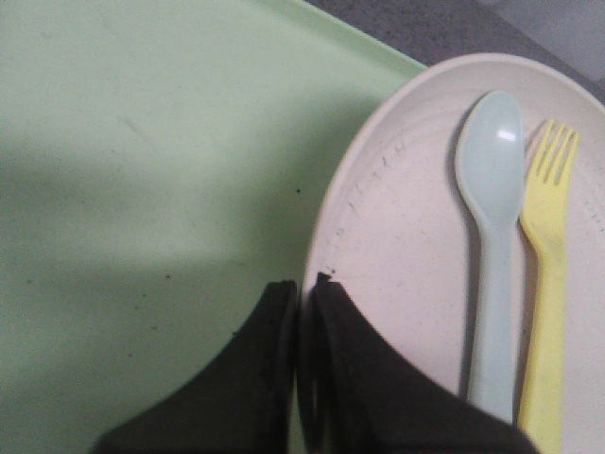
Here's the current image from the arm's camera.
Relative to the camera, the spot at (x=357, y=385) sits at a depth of 7 cm.
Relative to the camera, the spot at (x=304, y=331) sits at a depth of 12 cm.
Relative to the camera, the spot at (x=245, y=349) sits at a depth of 8 cm.
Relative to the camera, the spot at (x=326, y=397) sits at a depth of 9 cm.
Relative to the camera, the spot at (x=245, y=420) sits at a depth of 6 cm.
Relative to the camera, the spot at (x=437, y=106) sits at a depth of 18 cm.
